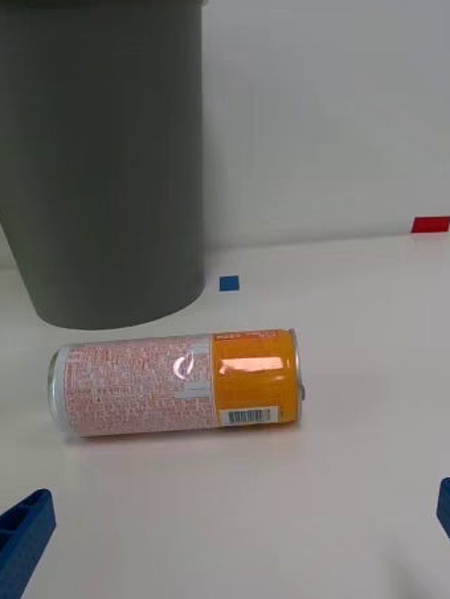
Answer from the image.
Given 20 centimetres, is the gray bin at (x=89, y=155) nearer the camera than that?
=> no
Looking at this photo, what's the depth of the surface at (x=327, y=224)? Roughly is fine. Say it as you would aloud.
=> fifty-nine centimetres
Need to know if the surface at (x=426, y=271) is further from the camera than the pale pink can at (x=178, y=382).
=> yes
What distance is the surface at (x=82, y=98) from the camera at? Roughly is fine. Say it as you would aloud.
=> thirty-five centimetres
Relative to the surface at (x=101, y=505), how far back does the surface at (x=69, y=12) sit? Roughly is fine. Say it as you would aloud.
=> seven centimetres
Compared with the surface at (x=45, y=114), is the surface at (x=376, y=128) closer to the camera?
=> no
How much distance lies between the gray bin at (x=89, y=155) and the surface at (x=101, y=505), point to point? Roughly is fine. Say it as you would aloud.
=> twenty-three centimetres
